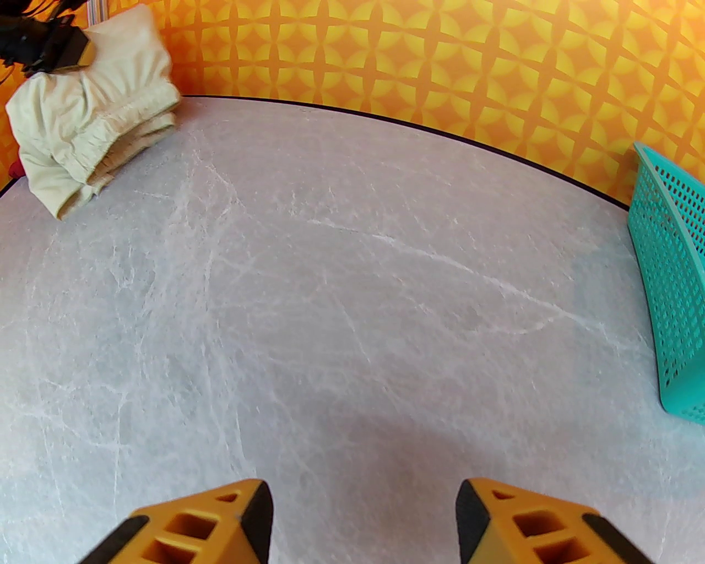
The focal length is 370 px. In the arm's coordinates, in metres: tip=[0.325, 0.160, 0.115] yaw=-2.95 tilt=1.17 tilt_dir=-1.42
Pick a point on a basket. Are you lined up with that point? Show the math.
Basket: pixel (657, 228)
Where the gripper would land, going straight down: (341, 520)
Error right in the image: about 0.311 m
Error up in the image: about 0.208 m
Image right, in the arm's axes = (cos(yaw), sin(yaw)) = (cos(-2.95), sin(-2.95)) = (-0.982, -0.190)
Image up, in the arm's axes = (-sin(yaw), cos(yaw)) = (0.190, -0.982)
Move = error right * image right + error up * image up = 0.311 * (-0.982, -0.190) + 0.208 * (0.190, -0.982) = (-0.266, -0.263) m
Target = tip + move = (0.325, 0.160) + (-0.266, -0.263) = (0.059, -0.103) m
Length of the move = sqrt((-0.266)^2 + (-0.263)^2) = 0.374 m
Lined up (within 0.02 m)? 0.374 >= 0.02, so no
